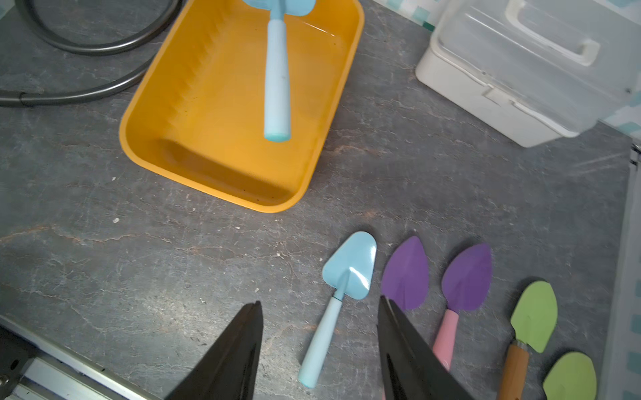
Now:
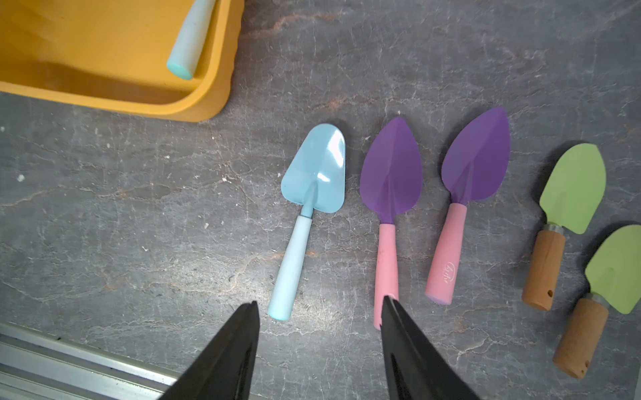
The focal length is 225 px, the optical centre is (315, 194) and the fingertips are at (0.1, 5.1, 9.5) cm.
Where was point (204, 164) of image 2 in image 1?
[265, 239]
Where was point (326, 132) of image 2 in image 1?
[363, 238]
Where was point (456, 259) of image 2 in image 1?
[449, 358]
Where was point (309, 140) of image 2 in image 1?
[350, 241]
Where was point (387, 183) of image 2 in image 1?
[402, 285]
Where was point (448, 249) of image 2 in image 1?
[443, 348]
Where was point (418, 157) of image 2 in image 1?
[426, 268]
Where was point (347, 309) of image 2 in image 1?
[357, 386]
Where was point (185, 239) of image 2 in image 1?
[236, 298]
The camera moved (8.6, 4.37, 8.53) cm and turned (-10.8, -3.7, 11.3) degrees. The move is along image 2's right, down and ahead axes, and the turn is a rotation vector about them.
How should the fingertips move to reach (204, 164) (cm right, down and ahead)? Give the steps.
Same point in image 1: (265, 239)
Lens distortion: small
Corrected for the turn = (265, 239) rotated by (10.8, 3.7, -11.3) degrees = (286, 203)
Disparity in x = 286 − 204 = 82 px
Pixels from centre = 286 − 315 = -29 px
Depth = (focal length × move right − pixels from centre × move ahead) / disparity = (225 × 8.6 − (-29) × 8.53) / 82 = (1935 − (-247.37)) / 82 = 2182.37 / 82 = 26.6 cm
Right of the camera ≈ -13.2 cm
Down from the camera ≈ -3.3 cm
From the fingertips = (right, down, depth) − fingertips = (-13.2, -3.3, 26.6) − (0.1, 5.1, 9.5) = (-13.3, -8.4, 17.1) cm
Between the fingers? no
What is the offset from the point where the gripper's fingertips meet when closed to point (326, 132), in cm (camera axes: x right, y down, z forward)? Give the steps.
Same point in image 1: (363, 238)
Lens distortion: small
Corrected for the turn = (363, 238) rotated by (10.8, 3.7, -11.3) degrees = (381, 184)
Disparity in x = 381 − 326 = 55 px
Pixels from centre = 381 − 315 = 66 px
Depth = (focal length × move right − pixels from centre × move ahead) / disparity = (225 × 8.6 − 66 × 8.53) / 55 = (1935 − 562.98) / 55 = 1372.02 / 55 = 24.9 cm
Right of the camera ≈ 1.1 cm
Down from the camera ≈ -6.4 cm
From the fingertips = (right, down, depth) − fingertips = (1.1, -6.4, 24.9) − (0.1, 5.1, 9.5) = (1.0, -11.5, 15.4) cm
Between the fingers? no
